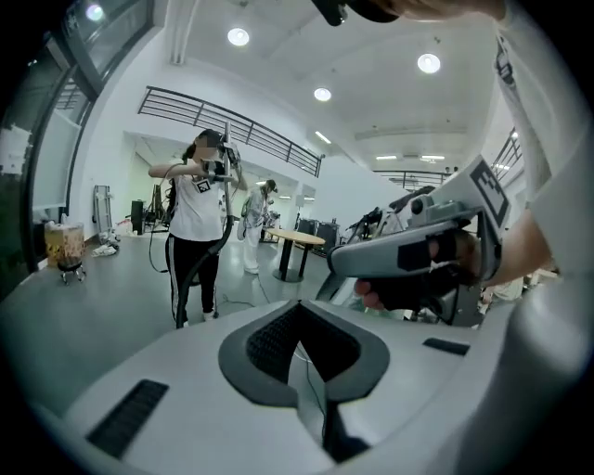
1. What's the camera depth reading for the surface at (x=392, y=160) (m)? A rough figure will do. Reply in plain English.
Around 7.7 meters.
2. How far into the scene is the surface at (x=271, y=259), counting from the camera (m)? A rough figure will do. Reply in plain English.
3.3 meters from the camera.
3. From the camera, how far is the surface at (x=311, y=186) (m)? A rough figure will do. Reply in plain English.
Maybe 5.8 meters.
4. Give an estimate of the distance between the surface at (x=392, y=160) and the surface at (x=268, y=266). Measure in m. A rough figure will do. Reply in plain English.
roughly 10.2 meters
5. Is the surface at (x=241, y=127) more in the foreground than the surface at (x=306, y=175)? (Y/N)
Y
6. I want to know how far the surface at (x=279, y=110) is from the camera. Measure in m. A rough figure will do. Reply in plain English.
Approximately 4.2 meters.
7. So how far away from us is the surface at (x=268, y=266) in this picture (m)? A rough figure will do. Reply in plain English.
The camera is 2.8 meters from the surface at (x=268, y=266).
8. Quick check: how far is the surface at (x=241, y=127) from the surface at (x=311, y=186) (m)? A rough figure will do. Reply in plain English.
I'd say 3.4 meters.
